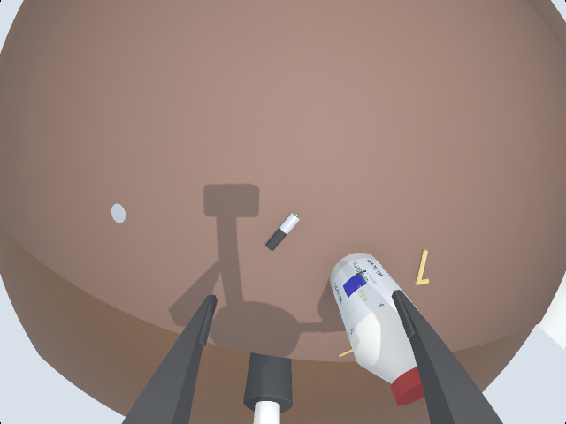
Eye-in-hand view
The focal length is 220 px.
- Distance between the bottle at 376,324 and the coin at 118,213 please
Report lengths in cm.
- About 29.4 centimeters.
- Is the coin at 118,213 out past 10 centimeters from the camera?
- Yep.
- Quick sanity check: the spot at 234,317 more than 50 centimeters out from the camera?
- Nope.
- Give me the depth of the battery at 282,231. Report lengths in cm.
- About 21.5 centimeters.
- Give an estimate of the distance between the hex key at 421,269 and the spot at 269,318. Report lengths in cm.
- About 20.3 centimeters.
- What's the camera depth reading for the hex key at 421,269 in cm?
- About 23.3 centimeters.
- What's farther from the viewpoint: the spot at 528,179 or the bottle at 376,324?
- The spot at 528,179.
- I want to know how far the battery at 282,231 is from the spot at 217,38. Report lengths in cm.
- About 22.0 centimeters.
